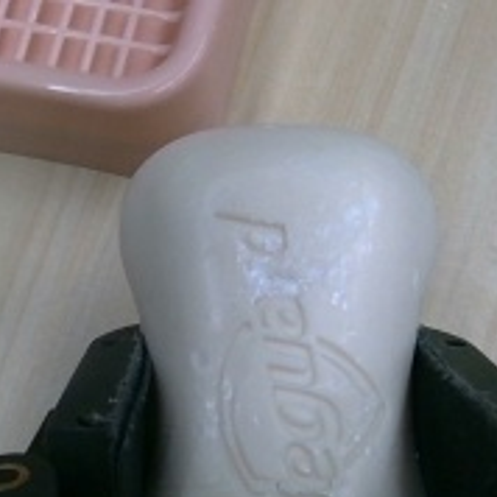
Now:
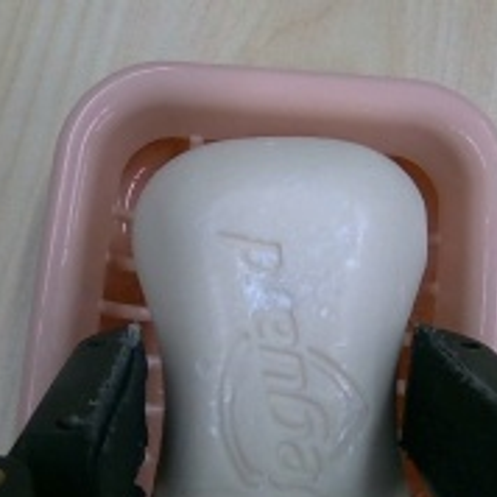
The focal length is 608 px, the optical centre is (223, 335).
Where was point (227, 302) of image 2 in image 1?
moved
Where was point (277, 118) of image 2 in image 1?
out of view
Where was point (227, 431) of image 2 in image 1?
moved
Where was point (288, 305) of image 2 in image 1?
moved
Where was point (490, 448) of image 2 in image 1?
on the gripper
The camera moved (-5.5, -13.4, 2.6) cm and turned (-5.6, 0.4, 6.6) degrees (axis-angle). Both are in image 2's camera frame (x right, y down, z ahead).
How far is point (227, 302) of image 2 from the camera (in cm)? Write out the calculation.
In image 1: it moved, so can't triangulate
Depth by eye ≈ 7.9 cm
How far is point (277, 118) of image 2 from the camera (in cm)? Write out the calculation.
In image 1: out of view, so can't triangulate
Depth by eye ≈ 11.7 cm
